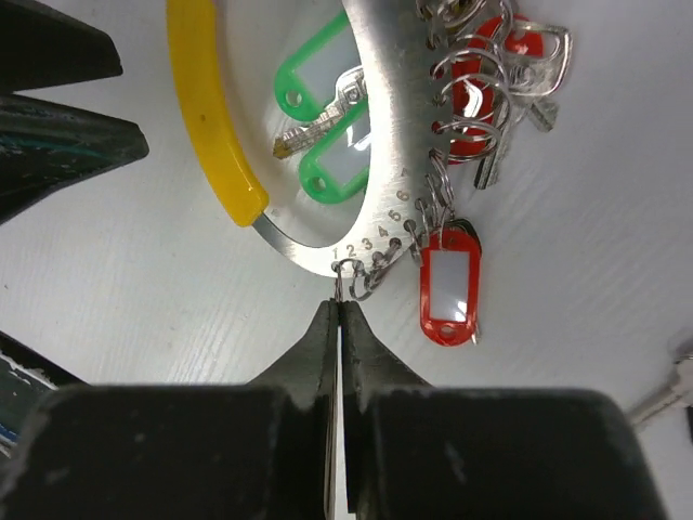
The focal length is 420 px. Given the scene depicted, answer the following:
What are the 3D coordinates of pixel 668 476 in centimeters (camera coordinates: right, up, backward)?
(13.4, -8.9, -17.4)

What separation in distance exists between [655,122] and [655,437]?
0.124m

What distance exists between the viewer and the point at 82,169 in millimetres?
122

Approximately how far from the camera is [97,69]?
13.5 cm

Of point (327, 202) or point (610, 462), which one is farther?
point (327, 202)

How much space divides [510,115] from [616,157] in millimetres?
38

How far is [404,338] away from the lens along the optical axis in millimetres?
180

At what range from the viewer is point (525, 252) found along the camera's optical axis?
0.155 m

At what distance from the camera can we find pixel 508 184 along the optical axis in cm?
14.8

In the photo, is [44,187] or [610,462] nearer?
[610,462]

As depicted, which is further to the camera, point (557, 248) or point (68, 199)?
point (68, 199)

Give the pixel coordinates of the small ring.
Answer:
(338, 284)

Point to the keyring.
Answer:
(379, 163)

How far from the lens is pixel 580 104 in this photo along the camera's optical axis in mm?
134

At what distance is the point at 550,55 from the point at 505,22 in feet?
0.061

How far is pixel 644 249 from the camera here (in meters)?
0.145

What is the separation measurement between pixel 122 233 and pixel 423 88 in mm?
150

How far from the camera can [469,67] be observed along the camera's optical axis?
0.127m

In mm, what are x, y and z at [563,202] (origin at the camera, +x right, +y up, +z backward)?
(75, 21, -146)
